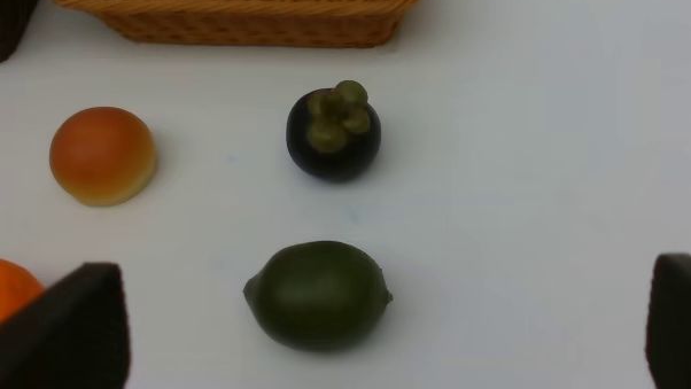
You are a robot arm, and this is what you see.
Looking down the gripper's axis, the fingertips are behind the orange by 22 centimeters.
Looking through the wrist camera, the vertical separation between the gripper's forward line and the green fruit at x=319, y=296 is 15 centimeters down.
The left/right displacement of the green fruit at x=319, y=296 relative to the tool tip is 2 centimeters to the left.
The arm's lateral step to align the jaws with the orange is 18 centimeters to the left.
Along the gripper's pointing direction, the green fruit at x=319, y=296 lies ahead of the fingertips by 20 centimeters.
